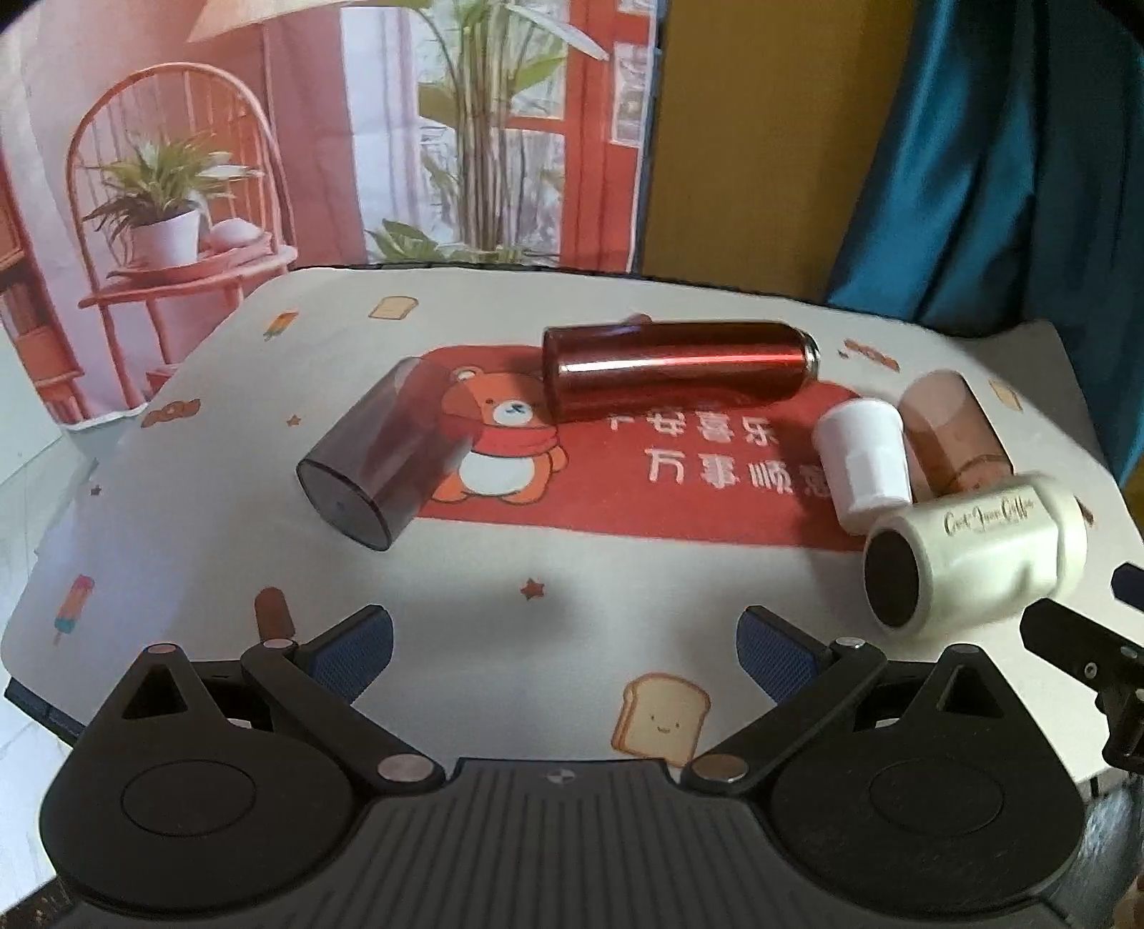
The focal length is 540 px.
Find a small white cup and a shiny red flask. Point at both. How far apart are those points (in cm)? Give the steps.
Small white cup: pixel (862, 457), depth ≈ 28.2 cm
Shiny red flask: pixel (680, 372), depth ≈ 33.8 cm
Gap across the image ≈ 11.7 cm
Depth gap = 33.8 - 28.2 = 5.6 cm
Total distance = √(gap across the image² + depth gap²) = √(11.7² + 5.6²) = 13.0 cm
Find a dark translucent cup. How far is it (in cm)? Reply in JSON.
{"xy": [386, 454], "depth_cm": 26.3}
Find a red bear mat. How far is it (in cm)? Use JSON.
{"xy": [643, 465], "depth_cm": 33.8}
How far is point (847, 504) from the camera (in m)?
0.28
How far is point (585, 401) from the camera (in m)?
0.34
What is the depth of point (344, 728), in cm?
6.7
